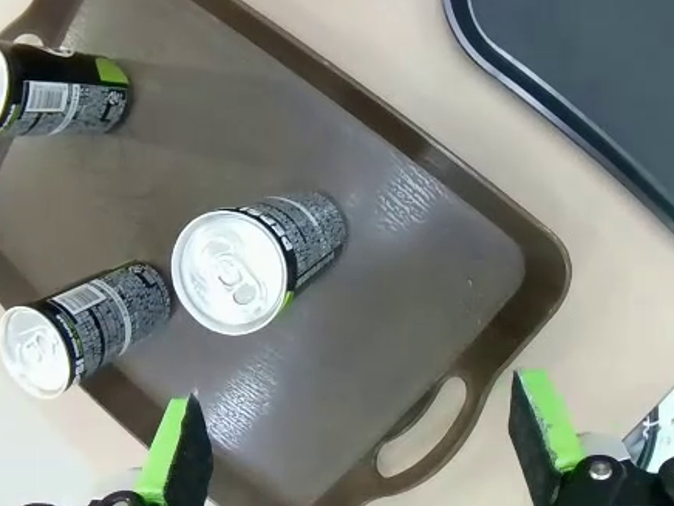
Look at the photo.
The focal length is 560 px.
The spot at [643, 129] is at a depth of 284 millimetres.
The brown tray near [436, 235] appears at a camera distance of 321 millimetres.
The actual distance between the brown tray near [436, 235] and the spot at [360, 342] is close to 81 millimetres.
